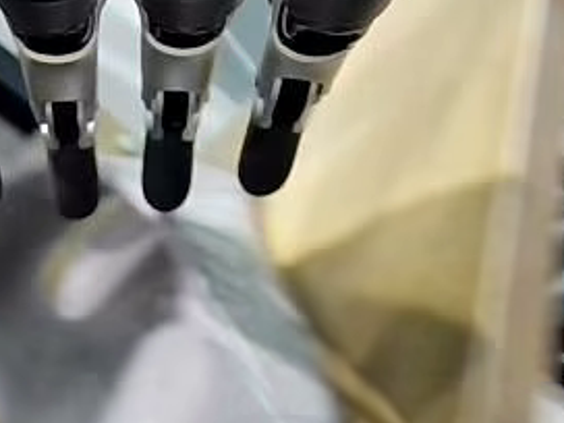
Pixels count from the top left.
Prompt: Which one's nearer, the spot at (378,421) or the spot at (42,270)?
Response: The spot at (378,421)

Prompt: How far does the camera sit from the spot at (471,382)?
Response: 13.0 centimetres

Prompt: I want to know how far the spot at (500,390) is from the camera.
Response: 12.5 centimetres

